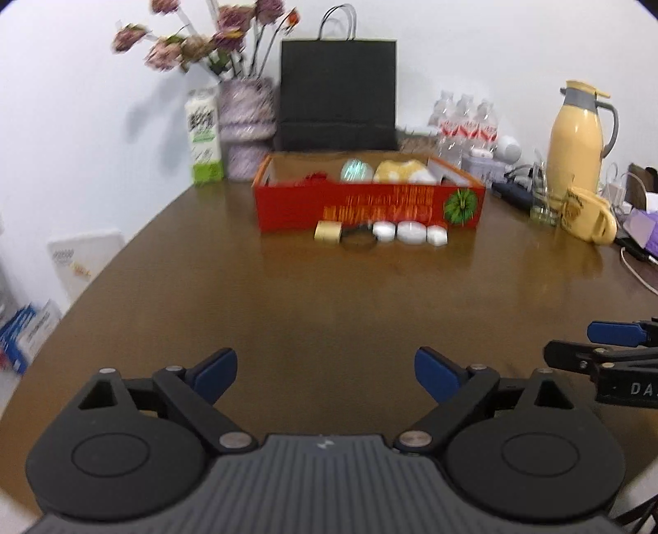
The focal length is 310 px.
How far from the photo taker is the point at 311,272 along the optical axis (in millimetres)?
331

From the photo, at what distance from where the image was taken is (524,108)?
653 millimetres

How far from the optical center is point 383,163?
565mm

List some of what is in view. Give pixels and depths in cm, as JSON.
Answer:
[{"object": "brown bench", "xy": [329, 296], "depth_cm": 29.5}]

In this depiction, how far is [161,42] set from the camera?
1.315ft

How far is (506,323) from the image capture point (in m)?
0.25

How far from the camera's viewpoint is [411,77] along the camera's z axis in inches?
25.16

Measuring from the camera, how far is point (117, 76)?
1.912 ft

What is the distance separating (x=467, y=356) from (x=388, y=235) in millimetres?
210

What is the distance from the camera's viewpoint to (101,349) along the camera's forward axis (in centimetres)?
22.4

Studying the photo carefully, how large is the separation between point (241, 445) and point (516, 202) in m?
0.66

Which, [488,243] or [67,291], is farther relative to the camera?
[67,291]

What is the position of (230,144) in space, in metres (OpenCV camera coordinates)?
(-0.223, -0.298, 0.636)

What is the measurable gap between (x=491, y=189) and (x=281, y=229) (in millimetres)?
530

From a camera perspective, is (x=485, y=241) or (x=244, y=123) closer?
(x=485, y=241)

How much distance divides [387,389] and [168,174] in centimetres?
82.8

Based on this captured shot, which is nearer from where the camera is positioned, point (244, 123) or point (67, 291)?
point (244, 123)

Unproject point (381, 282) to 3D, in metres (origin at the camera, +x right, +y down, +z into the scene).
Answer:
(0.056, 0.008, 0.313)
